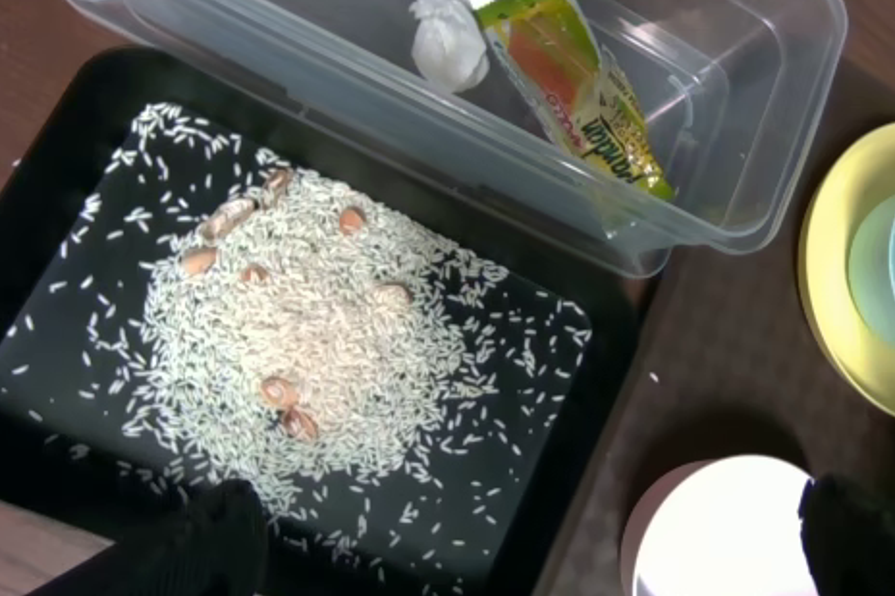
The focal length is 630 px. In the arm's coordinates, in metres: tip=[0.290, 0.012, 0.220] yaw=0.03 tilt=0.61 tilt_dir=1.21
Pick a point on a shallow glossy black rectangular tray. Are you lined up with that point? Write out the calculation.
Shallow glossy black rectangular tray: at (43, 230)
Spot straight below the gripper: (408, 400)
Error right in the picture ≈ -0.162 m
Error up in the picture ≈ 0.074 m
Picture right, in the arm's axes = (cos(yaw), sin(yaw)) = (cos(0.03), sin(0.03)) = (1.000, 0.030)
Picture up, in the arm's axes = (-sin(yaw), cos(yaw)) = (-0.030, 1.000)
Move = error right × picture right + error up × picture up = -0.162 × (1.000, 0.030) + 0.074 × (-0.030, 1.000) = (-0.164, 0.069) m
Target = tip + move = (0.290, 0.012) + (-0.164, 0.069) = (0.126, 0.081) m
Length of the move = √((-0.164)² + 0.069²) = 0.178 m
Lined up (within 0.02 m)? 0.178 ≥ 0.02, so no
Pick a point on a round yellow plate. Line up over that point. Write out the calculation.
Round yellow plate: at (834, 307)
Spot straight below the gripper: (408, 400)
Error right in the picture ≈ 0.246 m
Error up in the picture ≈ 0.053 m
Picture right, in the arm's axes = (cos(yaw), sin(yaw)) = (cos(0.03), sin(0.03)) = (1.000, 0.030)
Picture up, in the arm's axes = (-sin(yaw), cos(yaw)) = (-0.030, 1.000)
Move = error right × picture right + error up × picture up = 0.246 × (1.000, 0.030) + 0.053 × (-0.030, 1.000) = (0.244, 0.060) m
Target = tip + move = (0.290, 0.012) + (0.244, 0.060) = (0.534, 0.072) m
Length of the move = √(0.244² + 0.060²) = 0.251 m
Lined up before moving (within 0.02 m)? 0.251 ≥ 0.02, so no
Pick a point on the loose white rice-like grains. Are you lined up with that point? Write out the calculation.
Loose white rice-like grains: at (315, 328)
Spot straight below the gripper: (408, 400)
Error right in the picture ≈ -0.046 m
Error up in the picture ≈ 0.034 m
Picture right, in the arm's axes = (cos(yaw), sin(yaw)) = (cos(0.03), sin(0.03)) = (1.000, 0.030)
Picture up, in the arm's axes = (-sin(yaw), cos(yaw)) = (-0.030, 1.000)
Move = error right × picture right + error up × picture up = -0.046 × (1.000, 0.030) + 0.034 × (-0.030, 1.000) = (-0.047, 0.033) m
Target = tip + move = (0.290, 0.012) + (-0.047, 0.033) = (0.243, 0.045) m
Length of the move = √((-0.047)² + 0.033²) = 0.057 m
Lined up (within 0.02 m)? 0.057 ≥ 0.02, so no
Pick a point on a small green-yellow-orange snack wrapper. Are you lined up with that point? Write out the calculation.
Small green-yellow-orange snack wrapper: at (583, 95)
Spot straight below the gripper: (408, 400)
Error right in the picture ≈ 0.084 m
Error up in the picture ≈ 0.160 m
Picture right, in the arm's axes = (cos(yaw), sin(yaw)) = (cos(0.03), sin(0.03)) = (1.000, 0.030)
Picture up, in the arm's axes = (-sin(yaw), cos(yaw)) = (-0.030, 1.000)
Move = error right × picture right + error up × picture up = 0.084 × (1.000, 0.030) + 0.160 × (-0.030, 1.000) = (0.079, 0.163) m
Target = tip + move = (0.290, 0.012) + (0.079, 0.163) = (0.369, 0.175) m
Length of the move = √(0.079² + 0.163²) = 0.181 m
Lined up (within 0.02 m)? 0.181 ≥ 0.02, so no
